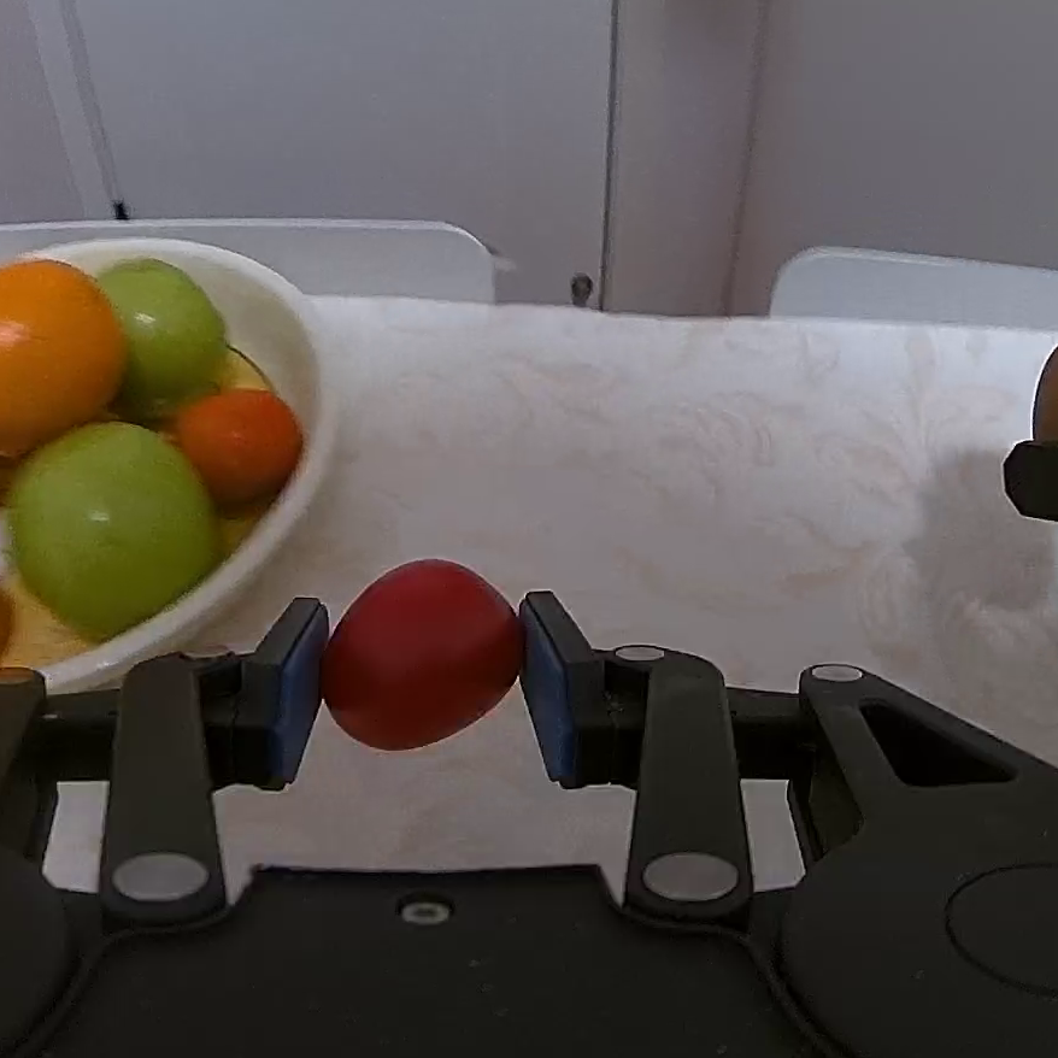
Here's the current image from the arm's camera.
> Going by the photo, to move the tomato near (427, 648) to where the bowl near (266, 317) is, would you go right or left?
Left
> Is the tomato near (427, 648) under 1.7 centimeters across? Reply YES or NO.
NO
> In camera depth, does carrying the tomato near (427, 648) to the bowl near (266, 317) take it farther from the lens or closer to the lens?
Farther
